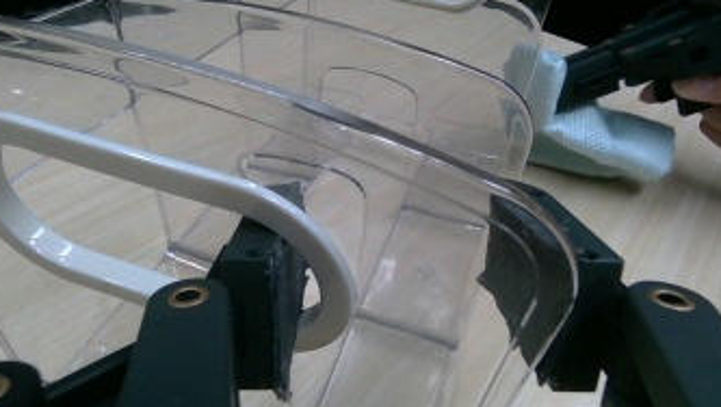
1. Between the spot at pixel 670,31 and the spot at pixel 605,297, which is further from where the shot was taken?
That's the spot at pixel 670,31.
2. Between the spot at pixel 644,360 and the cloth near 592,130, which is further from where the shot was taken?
That's the cloth near 592,130.
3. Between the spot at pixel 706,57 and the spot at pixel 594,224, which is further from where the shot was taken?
That's the spot at pixel 594,224.
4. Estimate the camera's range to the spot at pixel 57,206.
Estimated at 249 mm.
